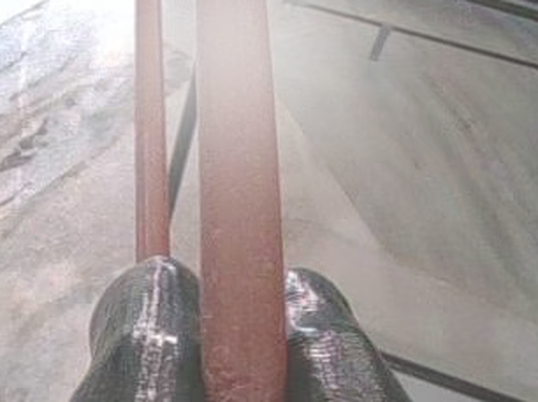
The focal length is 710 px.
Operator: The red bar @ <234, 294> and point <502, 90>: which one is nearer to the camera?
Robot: red bar @ <234, 294>
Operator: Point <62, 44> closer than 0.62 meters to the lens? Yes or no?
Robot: No
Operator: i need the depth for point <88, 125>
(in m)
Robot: 1.002
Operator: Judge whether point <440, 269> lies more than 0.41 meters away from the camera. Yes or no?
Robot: Yes
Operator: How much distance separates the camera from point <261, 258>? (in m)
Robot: 0.075
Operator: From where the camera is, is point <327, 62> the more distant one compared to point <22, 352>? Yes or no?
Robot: Yes
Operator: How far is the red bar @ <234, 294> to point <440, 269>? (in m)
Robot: 0.924
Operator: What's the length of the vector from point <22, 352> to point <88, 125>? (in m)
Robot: 0.356
